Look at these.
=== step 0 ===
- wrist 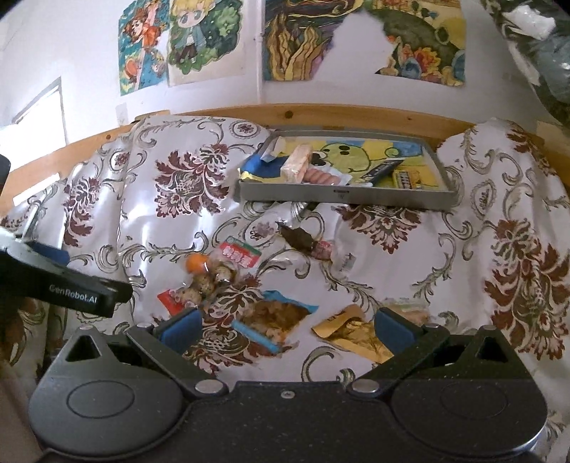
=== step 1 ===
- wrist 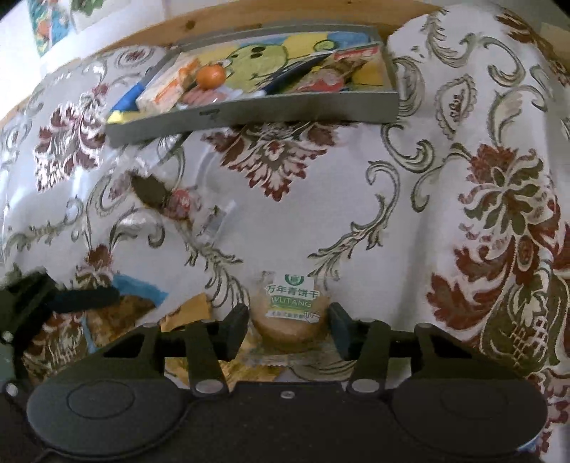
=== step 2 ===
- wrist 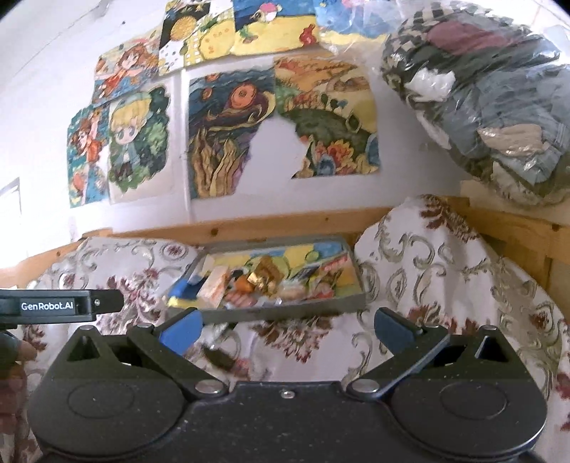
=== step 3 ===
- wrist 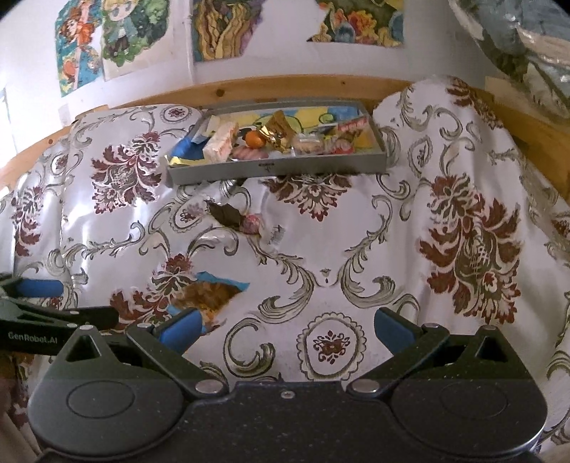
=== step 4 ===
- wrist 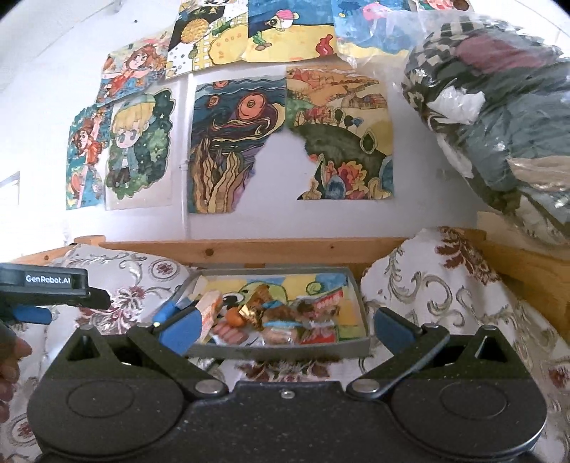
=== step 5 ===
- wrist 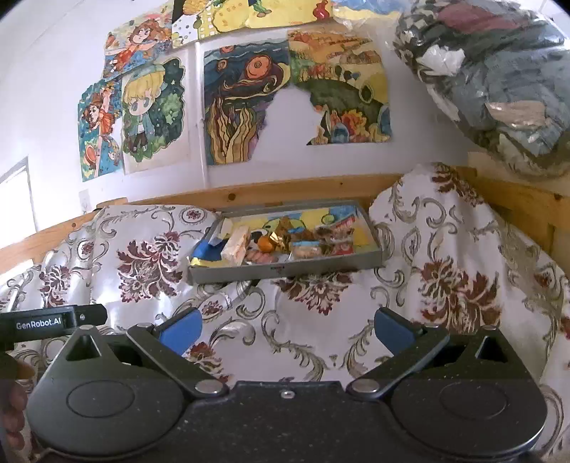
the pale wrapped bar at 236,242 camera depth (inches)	20
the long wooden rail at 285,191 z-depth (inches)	26
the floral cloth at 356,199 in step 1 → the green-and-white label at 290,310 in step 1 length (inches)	5
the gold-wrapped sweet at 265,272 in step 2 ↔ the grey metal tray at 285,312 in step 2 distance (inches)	4
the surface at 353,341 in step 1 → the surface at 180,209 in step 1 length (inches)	8
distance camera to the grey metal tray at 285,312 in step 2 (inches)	17
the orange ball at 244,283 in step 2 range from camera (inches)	19
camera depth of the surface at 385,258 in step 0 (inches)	14
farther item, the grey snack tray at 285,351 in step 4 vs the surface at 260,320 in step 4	surface at 260,320 in step 4
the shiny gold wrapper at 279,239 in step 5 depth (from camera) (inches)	20
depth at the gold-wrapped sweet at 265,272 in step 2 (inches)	20
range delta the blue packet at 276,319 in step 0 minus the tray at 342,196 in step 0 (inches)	-5
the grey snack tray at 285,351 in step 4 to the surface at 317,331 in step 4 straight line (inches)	2
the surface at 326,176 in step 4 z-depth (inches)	25
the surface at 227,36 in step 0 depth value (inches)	22
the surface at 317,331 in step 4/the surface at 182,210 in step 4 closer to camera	surface at 317,331 in step 4
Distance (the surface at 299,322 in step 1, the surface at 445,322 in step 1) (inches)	3
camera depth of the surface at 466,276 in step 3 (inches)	9
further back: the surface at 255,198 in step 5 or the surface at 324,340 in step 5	surface at 255,198 in step 5
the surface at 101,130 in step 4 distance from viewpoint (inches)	26
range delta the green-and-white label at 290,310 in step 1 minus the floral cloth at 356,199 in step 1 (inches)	-3
